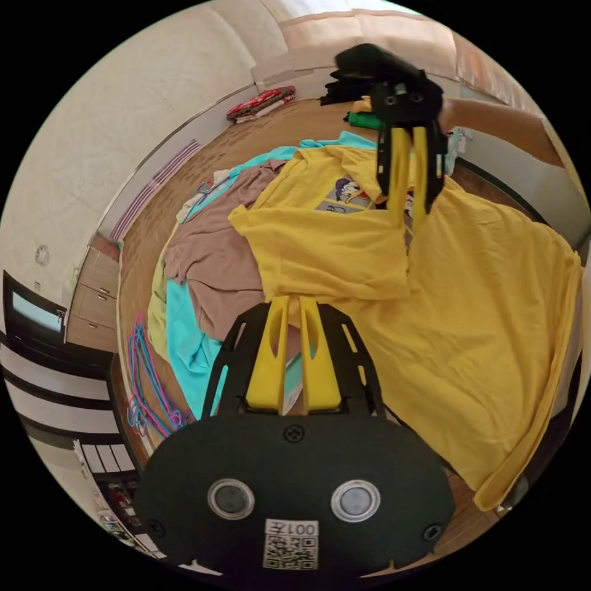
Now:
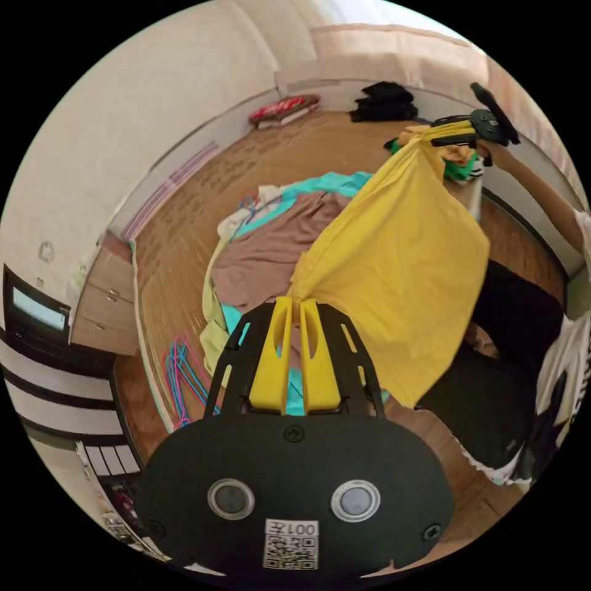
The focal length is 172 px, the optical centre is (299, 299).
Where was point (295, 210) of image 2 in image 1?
[236, 184]
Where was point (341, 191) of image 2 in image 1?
[278, 158]
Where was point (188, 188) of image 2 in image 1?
[169, 186]
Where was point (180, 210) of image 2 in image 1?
[159, 207]
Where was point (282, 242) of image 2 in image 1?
[219, 214]
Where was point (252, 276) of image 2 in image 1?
[187, 248]
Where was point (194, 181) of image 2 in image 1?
[175, 179]
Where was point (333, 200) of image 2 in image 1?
[269, 166]
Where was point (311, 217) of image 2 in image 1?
[248, 186]
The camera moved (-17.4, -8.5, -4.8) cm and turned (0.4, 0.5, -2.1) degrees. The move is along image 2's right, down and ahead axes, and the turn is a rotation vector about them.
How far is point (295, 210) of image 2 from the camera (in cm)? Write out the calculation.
Same point in image 1: (236, 184)
Lens distortion: too large to triangulate
Estimated depth ≈ 49.9 cm
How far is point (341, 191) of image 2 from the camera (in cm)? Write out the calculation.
Same point in image 1: (278, 158)
Lens distortion: too large to triangulate
Estimated depth ≈ 44.3 cm
